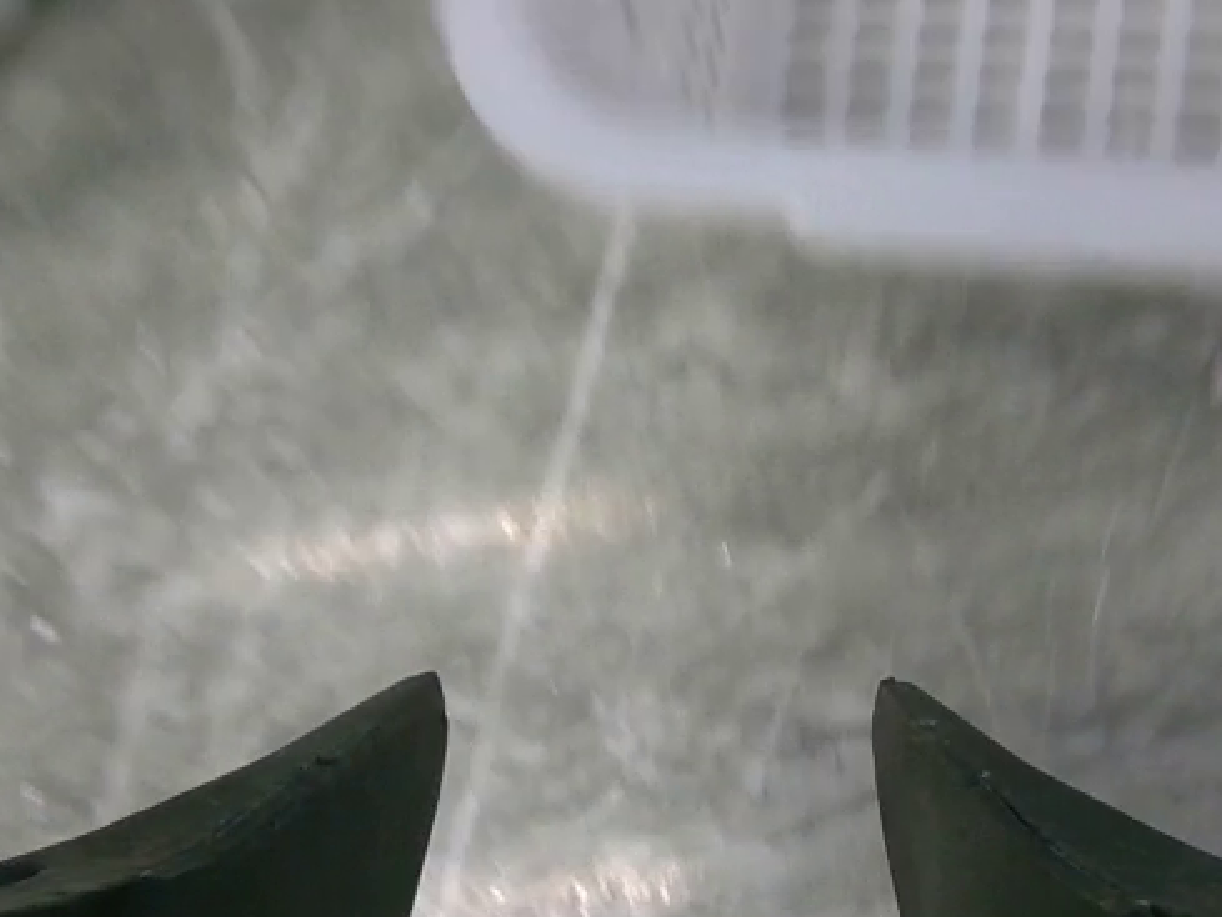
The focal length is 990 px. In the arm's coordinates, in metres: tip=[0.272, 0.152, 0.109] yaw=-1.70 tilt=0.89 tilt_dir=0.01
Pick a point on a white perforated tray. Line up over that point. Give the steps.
White perforated tray: pixel (1205, 133)
Where the gripper would land: (747, 656)
Error right in the image ≈ 0.113 m
Error up in the image ≈ 0.130 m
Image right, in the arm's axes = (cos(yaw), sin(yaw)) = (cos(-1.70), sin(-1.70)) = (-0.129, -0.992)
Image up, in the arm's axes = (-sin(yaw), cos(yaw)) = (0.992, -0.129)
Move = error right × image right + error up × image up = 0.113 × (-0.129, -0.992) + 0.130 × (0.992, -0.129) = (0.114, -0.129) m
Goal = tip + move = (0.272, 0.152) + (0.114, -0.129) = (0.386, 0.023) m
Distance to move = √(0.114² + (-0.129)²) = 0.172 m
Lined up before moving (within 0.02 m)? 0.172 ≥ 0.02, so no
